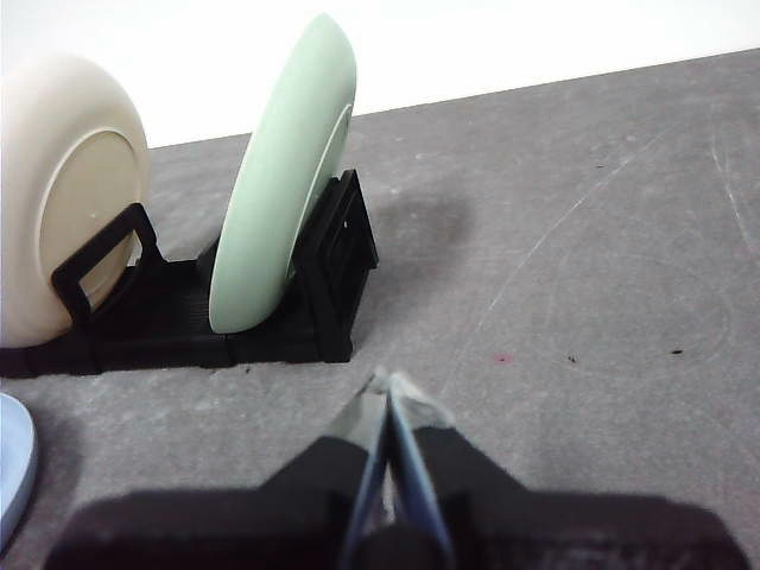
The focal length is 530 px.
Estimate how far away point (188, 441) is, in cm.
30.2
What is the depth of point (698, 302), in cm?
31.1
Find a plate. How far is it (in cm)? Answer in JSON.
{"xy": [297, 143], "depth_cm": 24.7}
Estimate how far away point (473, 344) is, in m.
0.320
